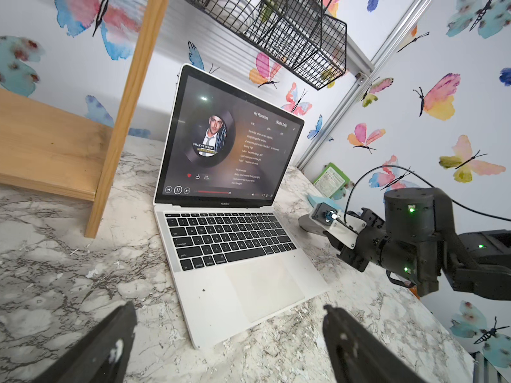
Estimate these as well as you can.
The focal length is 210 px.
Measured from the fingertips, the laptop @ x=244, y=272 is 264 mm away.
